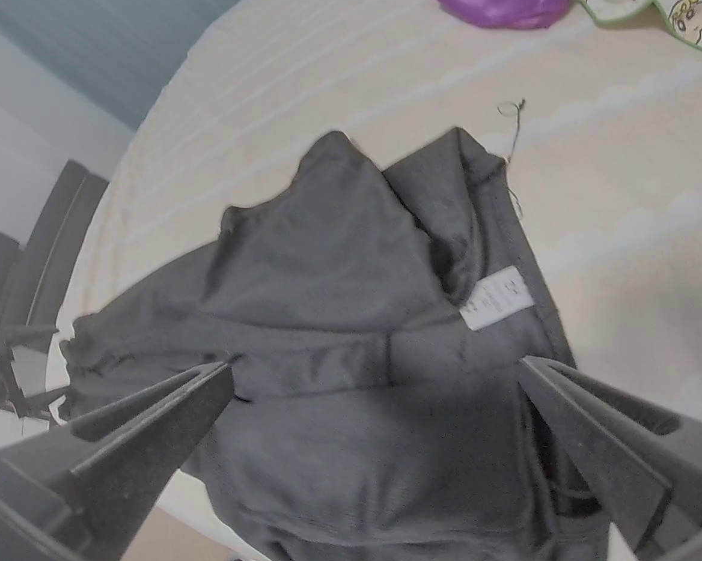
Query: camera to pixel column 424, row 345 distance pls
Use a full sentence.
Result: The z-distance from the camera to pixel column 424, row 345 is 13.9 centimetres.
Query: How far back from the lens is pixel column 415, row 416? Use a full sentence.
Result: The photo places pixel column 415, row 416 at a depth of 12.8 centimetres.
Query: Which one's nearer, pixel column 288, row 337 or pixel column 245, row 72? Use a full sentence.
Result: Of the two, pixel column 288, row 337 and pixel column 245, row 72, the one nearest the camera is pixel column 288, row 337.
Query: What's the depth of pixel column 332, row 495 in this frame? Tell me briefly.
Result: The depth at pixel column 332, row 495 is 13.7 centimetres.
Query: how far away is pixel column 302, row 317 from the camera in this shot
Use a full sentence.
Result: The z-distance from the camera to pixel column 302, row 317 is 17.0 centimetres.
